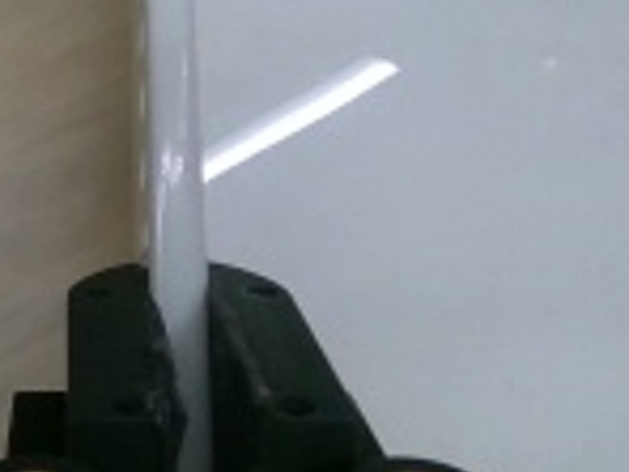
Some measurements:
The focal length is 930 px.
How far from the camera would you say the point at (465, 253) is? 8.0in
Which is closest to the camera between the point at (329, 253) and the point at (431, 19)? the point at (329, 253)
Let me know whether the point at (14, 167) is farther from the camera than 3in. Return a boolean. true
How far back from the lens is the point at (367, 104)? 8.3in
How far does the point at (465, 253) sit from the point at (48, 57)? 3.9in
Quick check: how far is the point at (329, 253) from the point at (533, 376)? 1.8in
camera to the point at (533, 376) distance pls 7.8in
Let me know the depth of the point at (48, 57). 7.9in
